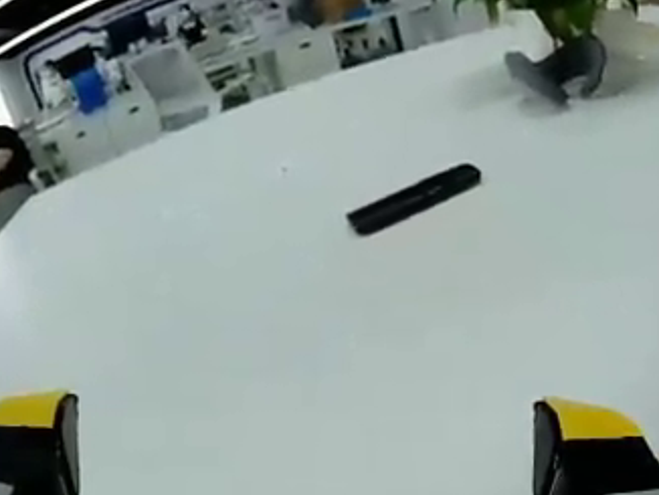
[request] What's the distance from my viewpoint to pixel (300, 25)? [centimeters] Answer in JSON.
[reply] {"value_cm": 286.3}
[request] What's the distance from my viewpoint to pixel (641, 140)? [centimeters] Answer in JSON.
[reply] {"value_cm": 40.4}
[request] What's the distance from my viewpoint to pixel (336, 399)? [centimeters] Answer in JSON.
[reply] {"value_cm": 27.4}
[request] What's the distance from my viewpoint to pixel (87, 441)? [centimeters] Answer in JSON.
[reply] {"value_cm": 27.7}
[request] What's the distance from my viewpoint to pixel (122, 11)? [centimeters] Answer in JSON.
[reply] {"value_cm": 420.2}
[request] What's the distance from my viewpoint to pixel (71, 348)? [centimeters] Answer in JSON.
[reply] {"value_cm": 38.4}
